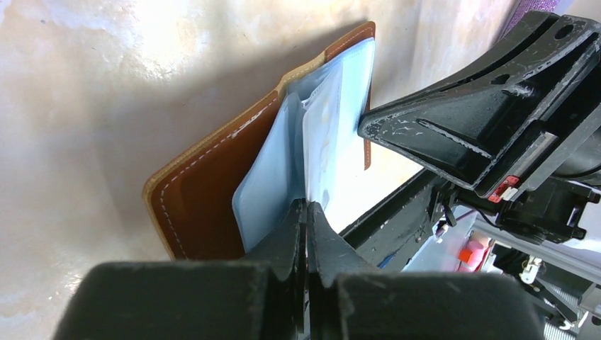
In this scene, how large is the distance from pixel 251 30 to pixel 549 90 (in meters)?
0.150

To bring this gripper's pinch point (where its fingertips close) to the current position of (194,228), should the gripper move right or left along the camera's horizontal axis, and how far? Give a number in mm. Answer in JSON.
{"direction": "left", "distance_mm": 46}

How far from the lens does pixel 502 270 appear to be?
1.289 metres

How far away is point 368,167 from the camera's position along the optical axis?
0.241 metres

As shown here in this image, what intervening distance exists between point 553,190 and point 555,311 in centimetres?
114.5

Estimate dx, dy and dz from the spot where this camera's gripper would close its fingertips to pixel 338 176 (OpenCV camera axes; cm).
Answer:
(2.1, -1.5, 5.0)

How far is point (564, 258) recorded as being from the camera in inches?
25.57

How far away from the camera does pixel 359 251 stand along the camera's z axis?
290 millimetres

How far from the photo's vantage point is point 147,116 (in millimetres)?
105

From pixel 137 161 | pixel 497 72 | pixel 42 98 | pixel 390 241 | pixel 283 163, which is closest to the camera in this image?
pixel 42 98

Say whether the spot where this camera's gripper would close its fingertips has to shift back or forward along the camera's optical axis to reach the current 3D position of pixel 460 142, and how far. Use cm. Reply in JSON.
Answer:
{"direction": "forward", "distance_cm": 3.4}

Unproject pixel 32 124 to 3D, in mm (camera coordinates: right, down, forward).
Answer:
(-75, -13, 83)

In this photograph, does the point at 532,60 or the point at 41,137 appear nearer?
the point at 41,137

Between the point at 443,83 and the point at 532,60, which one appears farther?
the point at 443,83

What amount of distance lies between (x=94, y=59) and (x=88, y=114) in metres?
0.016

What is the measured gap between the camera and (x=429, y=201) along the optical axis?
1.334 ft

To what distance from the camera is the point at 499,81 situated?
0.163 metres

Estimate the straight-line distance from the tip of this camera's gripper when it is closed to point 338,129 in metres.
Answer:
0.054

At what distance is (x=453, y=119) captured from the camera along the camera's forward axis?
17.9 centimetres

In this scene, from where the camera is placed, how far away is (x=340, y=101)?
6.66 inches

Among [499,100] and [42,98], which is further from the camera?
[499,100]

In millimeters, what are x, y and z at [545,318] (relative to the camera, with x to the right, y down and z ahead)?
(946, 585, 1194)

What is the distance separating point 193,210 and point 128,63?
0.193ft

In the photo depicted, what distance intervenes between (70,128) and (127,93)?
0.063ft

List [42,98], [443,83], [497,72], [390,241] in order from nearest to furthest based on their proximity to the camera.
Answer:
[42,98] → [497,72] → [443,83] → [390,241]

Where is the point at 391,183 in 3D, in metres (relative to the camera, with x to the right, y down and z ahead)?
(0.082, 0.013, 0.294)

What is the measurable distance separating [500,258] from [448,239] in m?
0.943
